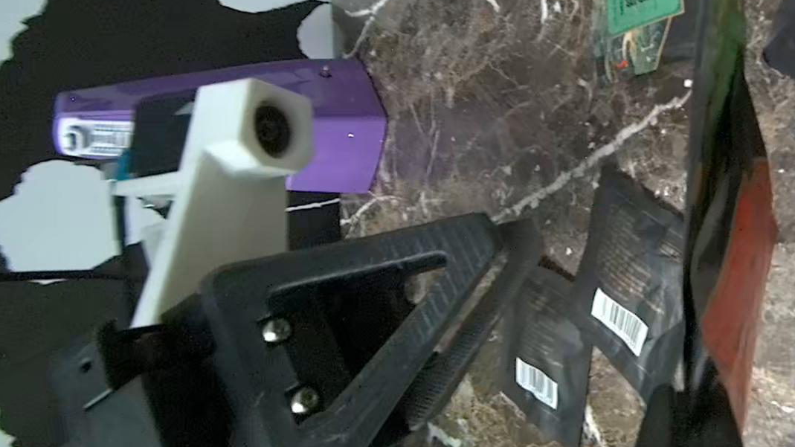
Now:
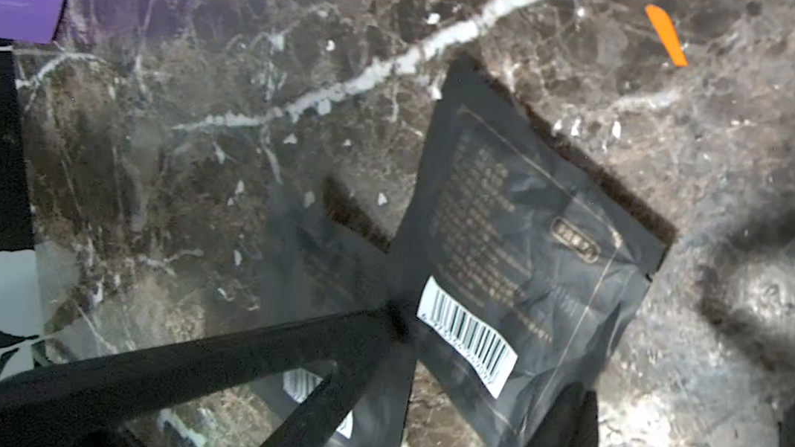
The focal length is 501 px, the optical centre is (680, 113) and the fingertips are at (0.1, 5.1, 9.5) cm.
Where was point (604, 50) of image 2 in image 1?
[676, 149]
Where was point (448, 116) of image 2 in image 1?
[602, 196]
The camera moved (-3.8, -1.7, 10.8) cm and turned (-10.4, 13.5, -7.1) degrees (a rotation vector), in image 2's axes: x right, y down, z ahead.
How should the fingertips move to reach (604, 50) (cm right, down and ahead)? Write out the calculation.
In image 1: (676, 149)
Lens distortion: small
Without the rotation = (676, 149) rotated by (10.4, -13.5, 7.1) degrees = (556, 49)
Shift in x = 556 - 604 = -48 px
Pixels from centre = 556 - 680 = -124 px
Depth = (focal length * move right - pixels from centre * move ahead) / shift = (501 * (-3.8) - (-124) * 10.8) / (-48) = (-1903.8 - (-1339.2)) / (-48) = -564.6 / (-48) = 11.8 cm
Right of the camera = (x - centre x) * depth / focal length = (604 - 680) * 11.8 / 501 = -1.8 cm
Down from the camera = (y - centre y) * depth / focal length = (50 - 113) * 11.8 / 501 = -1.5 cm
From the fingertips = (right, down, depth) - fingertips = (-1.8, -1.5, 11.8) - (0.1, 5.1, 9.5) = (-1.9, -6.6, 2.3) cm
Between the fingers? no
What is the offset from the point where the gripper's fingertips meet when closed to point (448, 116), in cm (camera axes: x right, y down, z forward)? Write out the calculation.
In image 1: (602, 196)
Lens distortion: small, but non-square pixels can throw off triangulation
Estimated depth: about 14.1 cm
Right of the camera = (x - centre x) * depth / focal length = (448 - 680) * 14.1 / 501 = -6.5 cm
Down from the camera = (y - centre y) * depth / focal length = (116 - 113) * 14.1 / 501 = 0.1 cm
From the fingertips = (right, down, depth) - fingertips = (-6.5, 0.1, 14.1) - (0.1, 5.1, 9.5) = (-6.6, -5.0, 4.6) cm
Between the fingers? no
